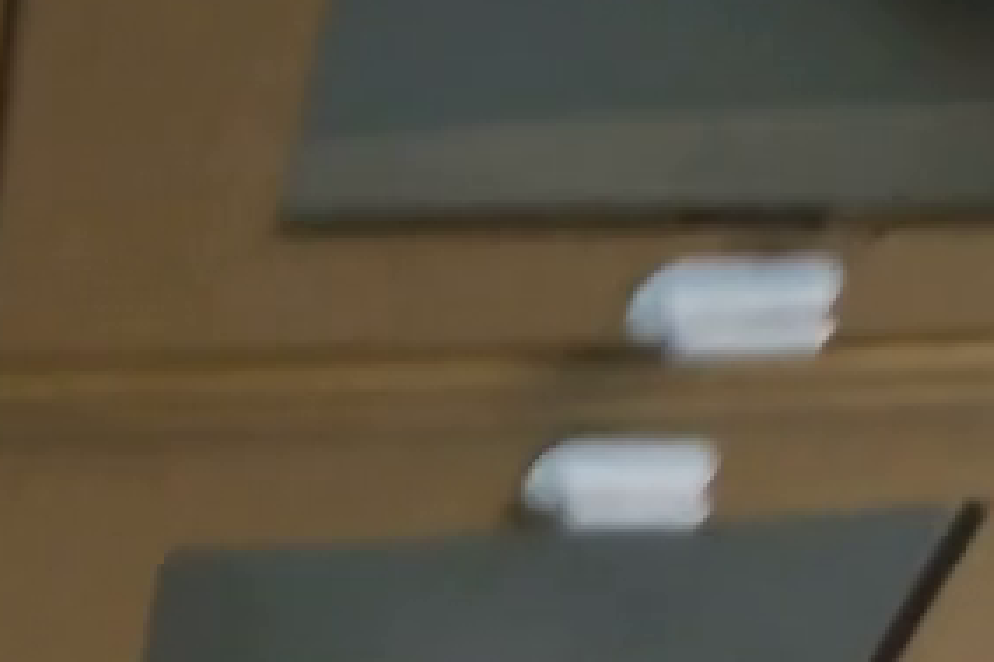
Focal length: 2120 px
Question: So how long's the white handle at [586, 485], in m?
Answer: Based on the photo, the length of the white handle at [586, 485] is estimated at 0.038 m.

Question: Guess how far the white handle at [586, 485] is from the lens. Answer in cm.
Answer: From the lens, the white handle at [586, 485] is about 40.7 cm away.

